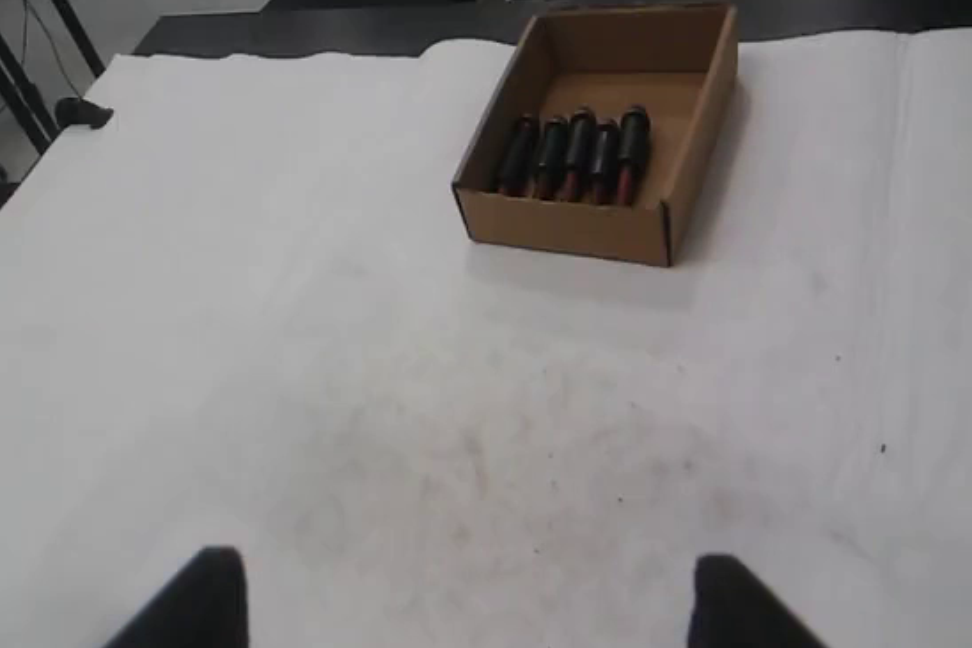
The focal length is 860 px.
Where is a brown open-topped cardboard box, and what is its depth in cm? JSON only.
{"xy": [556, 221], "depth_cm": 46.6}
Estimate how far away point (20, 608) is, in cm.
43.6
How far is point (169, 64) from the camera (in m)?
0.771
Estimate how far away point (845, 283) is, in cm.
41.0
